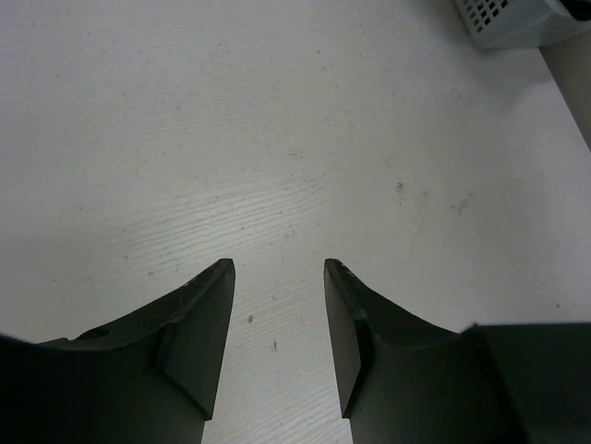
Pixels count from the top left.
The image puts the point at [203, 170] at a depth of 284 millimeters.
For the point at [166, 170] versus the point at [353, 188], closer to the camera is the point at [166, 170].
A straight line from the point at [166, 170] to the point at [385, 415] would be 246 millimeters long.
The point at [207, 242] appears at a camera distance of 271 millimeters.
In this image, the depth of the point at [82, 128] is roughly 257 millimeters.
